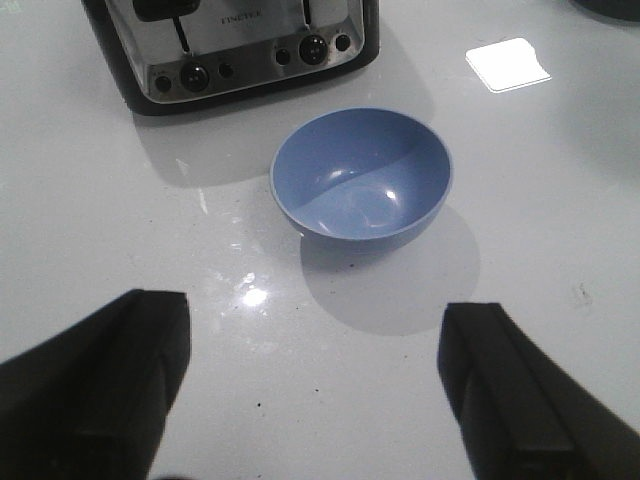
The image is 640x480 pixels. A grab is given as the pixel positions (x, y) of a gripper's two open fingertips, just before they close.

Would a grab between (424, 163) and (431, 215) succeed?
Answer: No

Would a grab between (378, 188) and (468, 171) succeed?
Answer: Yes

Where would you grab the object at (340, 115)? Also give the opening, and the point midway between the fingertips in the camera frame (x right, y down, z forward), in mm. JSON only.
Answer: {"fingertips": [[383, 187], [461, 170]], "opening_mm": 63, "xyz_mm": [81, -31, 388]}

